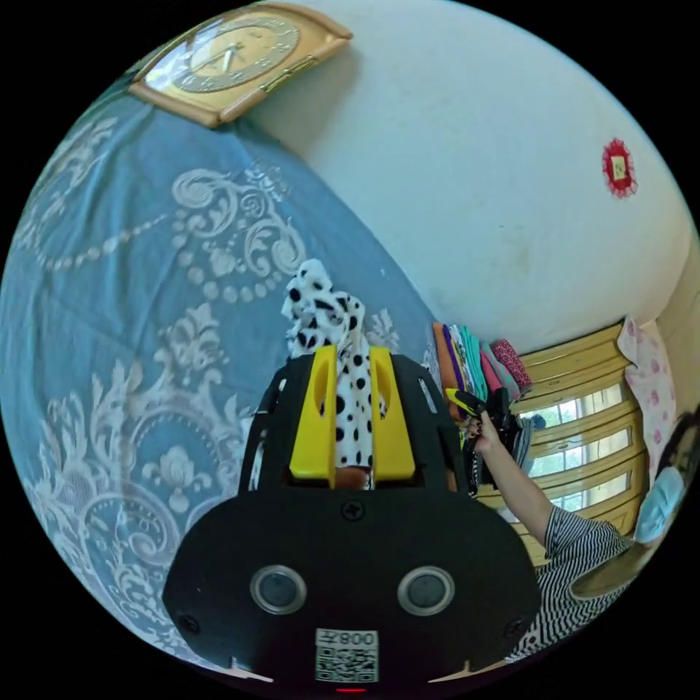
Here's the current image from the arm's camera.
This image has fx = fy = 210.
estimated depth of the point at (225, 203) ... 23.3 cm
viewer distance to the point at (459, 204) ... 52.0 cm
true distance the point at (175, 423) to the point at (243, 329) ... 13.9 cm
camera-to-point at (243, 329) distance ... 23.8 cm
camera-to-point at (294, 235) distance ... 34.5 cm
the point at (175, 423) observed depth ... 14.9 cm
